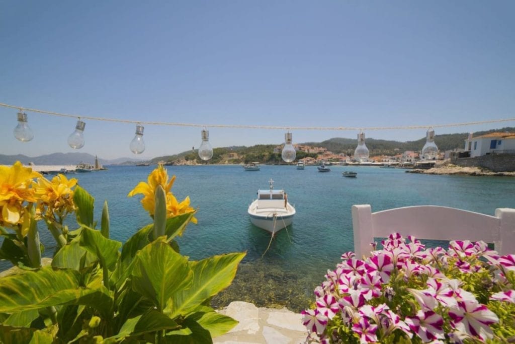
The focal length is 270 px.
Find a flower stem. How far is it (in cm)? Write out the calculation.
Pixel: (33, 242)
Opposite edges: (32, 208), (35, 267)
Size in the image = √((35 − 32)² + (267 − 208)²) = 59 px
Actual size ≈ 15.6 cm
Depth = focal length × actual size ÷ size in the image = 270 × 15.6 ÷ 59 = 71.4 cm
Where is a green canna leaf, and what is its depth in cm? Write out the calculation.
Pixel: (206, 281)
Opposite edges: (169, 315), (244, 253)
Size in the image = √((244 − 169)² + (315 − 253)²) = 97 px
Actual size ≈ 26.5 cm
Depth = focal length × actual size ÷ size in the image = 270 × 26.5 ÷ 97 = 73.8 cm
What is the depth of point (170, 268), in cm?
59.0
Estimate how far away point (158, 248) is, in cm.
56.9
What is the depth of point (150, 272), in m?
0.59
